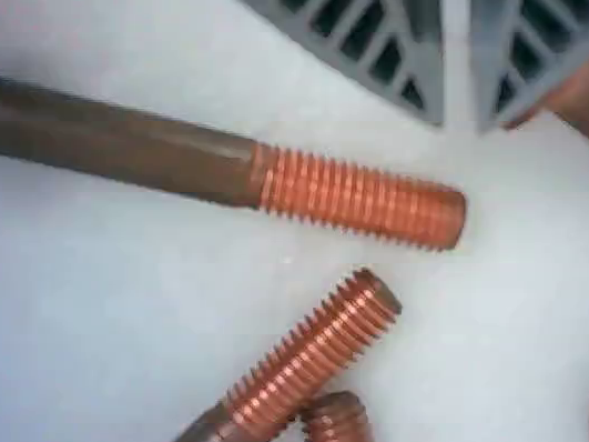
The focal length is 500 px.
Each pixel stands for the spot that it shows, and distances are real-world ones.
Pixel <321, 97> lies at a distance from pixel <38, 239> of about 10.1 cm.
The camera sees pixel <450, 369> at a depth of 15.6 cm.
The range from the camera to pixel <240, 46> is 16.5 cm.
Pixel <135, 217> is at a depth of 16.0 cm.
